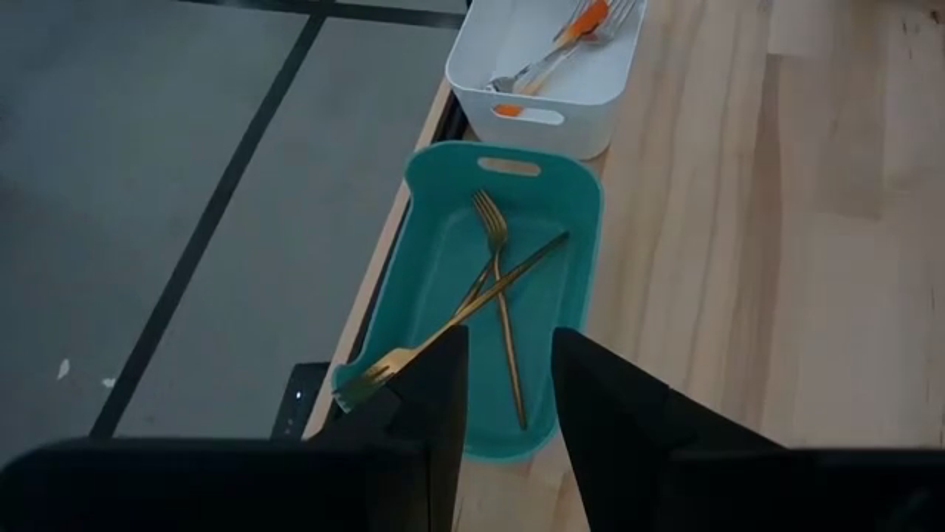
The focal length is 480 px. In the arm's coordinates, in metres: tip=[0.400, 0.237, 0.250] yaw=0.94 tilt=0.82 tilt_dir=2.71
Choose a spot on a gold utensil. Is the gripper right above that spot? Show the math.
Gold utensil: pixel (493, 220)
Going straight down, the gripper lands at: (565, 452)
Offset right in the image ≈ -0.044 m
Offset up in the image ≈ 0.179 m
Image right, in the arm's axes = (cos(yaw), sin(yaw)) = (cos(0.94), sin(0.94)) = (0.590, 0.808)
Image up, in the arm's axes = (-sin(yaw), cos(yaw)) = (-0.808, 0.590)
Move = offset right * image right + offset up * image up = -0.044 * (0.590, 0.808) + 0.179 * (-0.808, 0.590) = (-0.171, 0.070) m
Target = tip + move = (0.400, 0.237) + (-0.171, 0.070) = (0.229, 0.307) m
Distance to move = sqrt((-0.171)^2 + 0.070^2) = 0.185 m
Lined up (within 0.02 m)? 0.185 >= 0.02, so no
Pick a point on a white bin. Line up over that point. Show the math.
White bin: pixel (563, 124)
Going straight down, the gripper lands at: (565, 452)
Offset right in the image ≈ 0.019 m
Offset up in the image ≈ 0.228 m
Image right, in the arm's axes = (cos(yaw), sin(yaw)) = (cos(0.94), sin(0.94)) = (0.590, 0.808)
Image up, in the arm's axes = (-sin(yaw), cos(yaw)) = (-0.808, 0.590)
Move = offset right * image right + offset up * image up = 0.019 * (0.590, 0.808) + 0.228 * (-0.808, 0.590) = (-0.173, 0.150) m
Target = tip + move = (0.400, 0.237) + (-0.173, 0.150) = (0.227, 0.387) m
Distance to move = sqrt((-0.173)^2 + 0.150^2) = 0.229 m
Lined up to begin with (within 0.02 m)? 0.229 >= 0.02, so no
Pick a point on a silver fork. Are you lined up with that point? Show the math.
Silver fork: pixel (529, 79)
Going straight down, the gripper lands at: (565, 452)
Offset right in the image ≈ -0.006 m
Offset up in the image ≈ 0.325 m
Image right, in the arm's axes = (cos(yaw), sin(yaw)) = (cos(0.94), sin(0.94)) = (0.590, 0.808)
Image up, in the arm's axes = (-sin(yaw), cos(yaw)) = (-0.808, 0.590)
Move = offset right * image right + offset up * image up = -0.006 * (0.590, 0.808) + 0.325 * (-0.808, 0.590) = (-0.266, 0.187) m
Target = tip + move = (0.400, 0.237) + (-0.266, 0.187) = (0.134, 0.424) m
Distance to move = sqrt((-0.266)^2 + 0.187^2) = 0.325 m
Lined up (within 0.02 m)? 0.325 >= 0.02, so no
